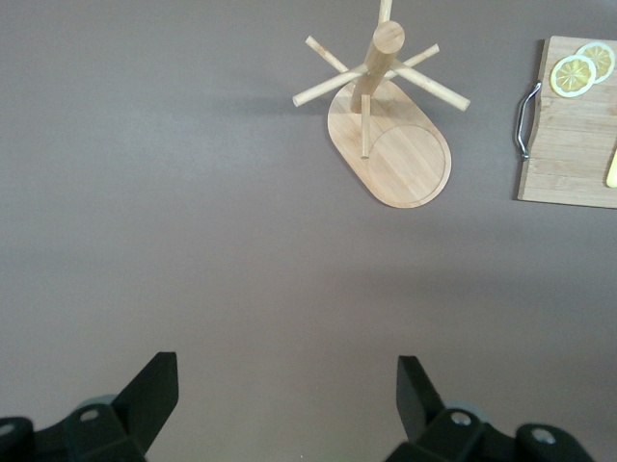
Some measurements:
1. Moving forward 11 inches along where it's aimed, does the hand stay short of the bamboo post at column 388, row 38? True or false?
false
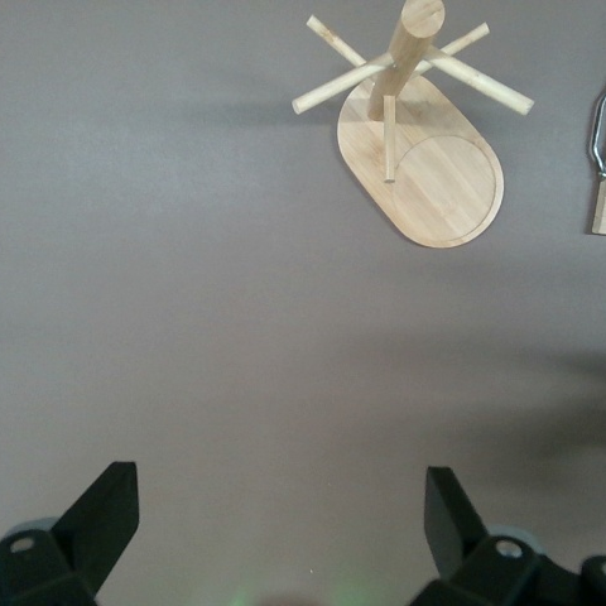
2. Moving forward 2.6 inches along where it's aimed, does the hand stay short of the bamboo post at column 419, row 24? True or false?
true
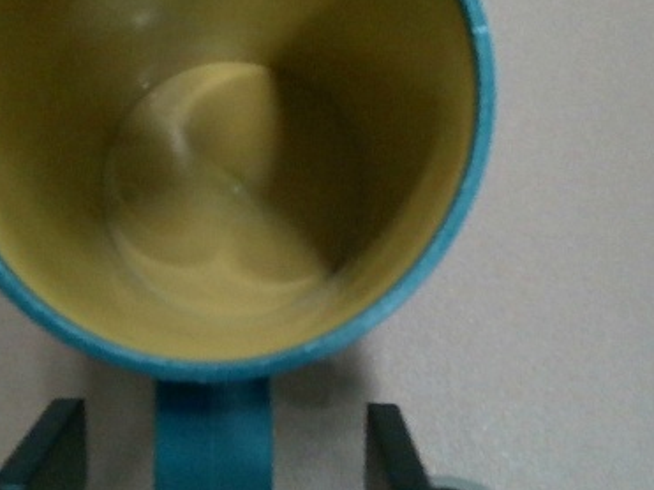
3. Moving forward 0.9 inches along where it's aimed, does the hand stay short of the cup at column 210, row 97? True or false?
true
